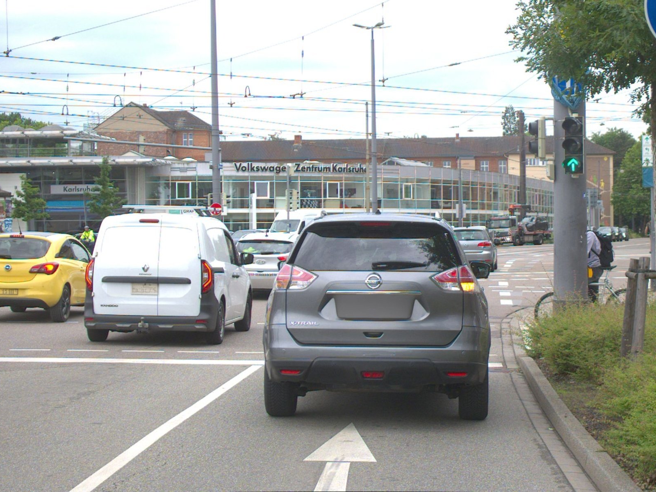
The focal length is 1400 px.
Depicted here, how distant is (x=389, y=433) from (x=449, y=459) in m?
1.27

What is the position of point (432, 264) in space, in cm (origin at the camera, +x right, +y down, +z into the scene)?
(84, 15, 1131)

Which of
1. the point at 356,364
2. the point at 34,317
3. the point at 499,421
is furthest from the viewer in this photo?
the point at 34,317

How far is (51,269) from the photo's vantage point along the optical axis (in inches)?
885

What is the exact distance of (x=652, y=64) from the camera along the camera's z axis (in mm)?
11737

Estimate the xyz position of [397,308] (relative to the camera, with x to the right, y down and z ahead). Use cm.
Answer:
(51, 46, 1042)

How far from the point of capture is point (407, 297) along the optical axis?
1037cm

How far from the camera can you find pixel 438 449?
33.0ft

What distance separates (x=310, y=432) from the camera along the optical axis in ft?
35.1

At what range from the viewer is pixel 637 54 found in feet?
33.2

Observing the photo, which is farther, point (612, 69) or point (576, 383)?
point (576, 383)

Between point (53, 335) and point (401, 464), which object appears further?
point (53, 335)

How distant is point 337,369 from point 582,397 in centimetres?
303

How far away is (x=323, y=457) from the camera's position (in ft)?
31.4

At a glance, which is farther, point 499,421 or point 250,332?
point 250,332

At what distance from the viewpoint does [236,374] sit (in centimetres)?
1510

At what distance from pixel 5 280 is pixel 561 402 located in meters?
12.8

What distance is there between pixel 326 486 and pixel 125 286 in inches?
394

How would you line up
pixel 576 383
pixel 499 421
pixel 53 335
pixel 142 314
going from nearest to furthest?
pixel 499 421 → pixel 576 383 → pixel 142 314 → pixel 53 335

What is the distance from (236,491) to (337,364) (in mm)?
2271

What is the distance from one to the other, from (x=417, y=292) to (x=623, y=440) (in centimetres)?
189

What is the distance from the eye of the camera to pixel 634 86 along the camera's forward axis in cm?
1194

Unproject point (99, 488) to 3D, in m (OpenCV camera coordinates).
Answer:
(-1.35, 1.42, 8.28)
